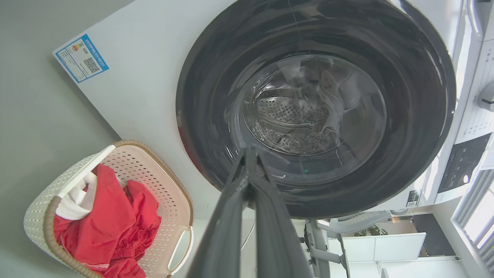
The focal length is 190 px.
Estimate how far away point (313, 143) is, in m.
0.428
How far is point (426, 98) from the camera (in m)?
0.264
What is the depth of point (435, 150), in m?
0.301
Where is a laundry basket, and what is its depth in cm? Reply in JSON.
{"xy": [136, 164], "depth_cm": 42.1}
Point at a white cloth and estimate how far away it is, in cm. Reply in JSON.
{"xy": [74, 209], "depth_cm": 32.2}
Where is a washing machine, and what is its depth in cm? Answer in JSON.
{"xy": [314, 80], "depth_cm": 32.5}
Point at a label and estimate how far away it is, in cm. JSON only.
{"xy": [81, 59], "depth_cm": 34.6}
